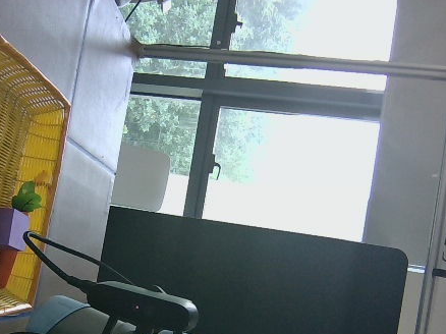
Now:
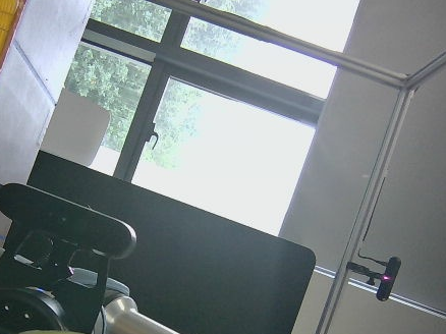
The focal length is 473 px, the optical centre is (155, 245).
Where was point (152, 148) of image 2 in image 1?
[216, 179]
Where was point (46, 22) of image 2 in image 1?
[92, 110]
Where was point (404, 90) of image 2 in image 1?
out of view
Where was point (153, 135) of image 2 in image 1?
[215, 166]
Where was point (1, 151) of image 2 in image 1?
[75, 231]
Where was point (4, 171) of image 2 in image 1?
[80, 247]
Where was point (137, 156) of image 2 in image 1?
[204, 189]
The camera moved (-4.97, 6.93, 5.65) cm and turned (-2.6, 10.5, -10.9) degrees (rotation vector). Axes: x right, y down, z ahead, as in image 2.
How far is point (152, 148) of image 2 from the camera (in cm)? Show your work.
In image 1: (216, 179)
Lens distortion: small
Corrected for the turn = (216, 179) rotated by (2.6, -10.5, 10.9) degrees = (143, 162)
Shift in y = 162 - 148 = 14 px
Pixels from centre = 162 - 245 = -83 px
Depth = (focal length * move down - pixels from centre * move ahead) / shift = (473 * 6.93 - (-83) * 5.65) / 14 = (3277.89 - (-468.95)) / 14 = 3746.84 / 14 = 267.6 cm
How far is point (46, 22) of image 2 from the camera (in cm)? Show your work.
In image 1: (92, 110)
Lens distortion: small
Corrected for the turn = (92, 110) rotated by (2.6, -10.5, 10.9) degrees = (30, 62)
Shift in y = 62 - 22 = 40 px
Pixels from centre = 62 - 245 = -183 px
Depth = (focal length * move down - pixels from centre * move ahead) / shift = (473 * 6.93 - (-183) * 5.65) / 40 = (3277.89 - (-1033.95)) / 40 = 4311.84 / 40 = 107.8 cm
